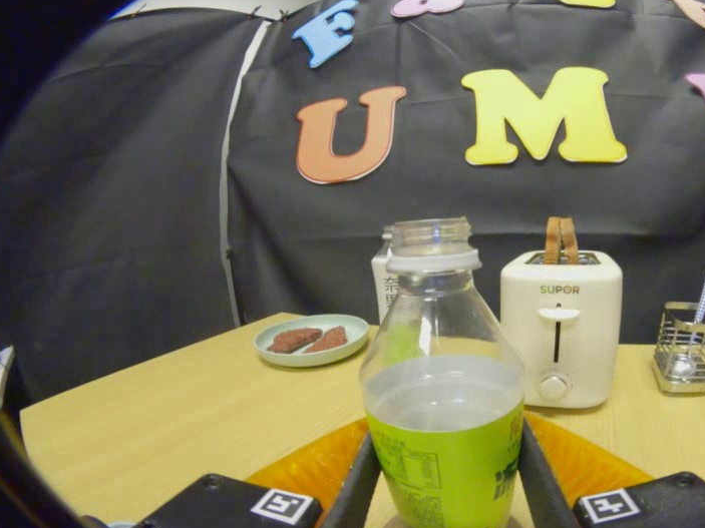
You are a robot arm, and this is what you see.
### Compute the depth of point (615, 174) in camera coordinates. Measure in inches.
15.7 inches.

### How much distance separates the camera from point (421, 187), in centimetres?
61.8 centimetres.

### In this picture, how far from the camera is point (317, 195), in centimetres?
76.8 centimetres.

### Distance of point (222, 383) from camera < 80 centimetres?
Yes.

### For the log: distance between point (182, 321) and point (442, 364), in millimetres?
974 millimetres.

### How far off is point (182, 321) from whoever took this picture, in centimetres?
87.5 centimetres.

